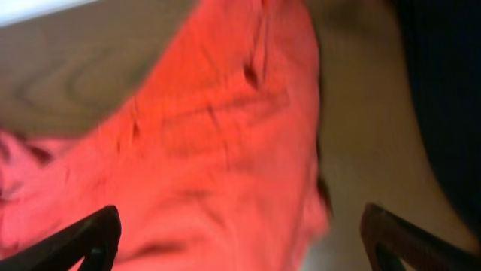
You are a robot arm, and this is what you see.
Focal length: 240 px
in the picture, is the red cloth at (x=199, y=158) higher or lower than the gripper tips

higher

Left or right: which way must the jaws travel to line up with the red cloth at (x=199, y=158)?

left

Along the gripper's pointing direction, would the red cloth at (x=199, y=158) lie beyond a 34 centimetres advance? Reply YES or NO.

NO

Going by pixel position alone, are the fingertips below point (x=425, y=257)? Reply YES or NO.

NO

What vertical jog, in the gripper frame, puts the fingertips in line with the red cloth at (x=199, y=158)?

5.8 centimetres down

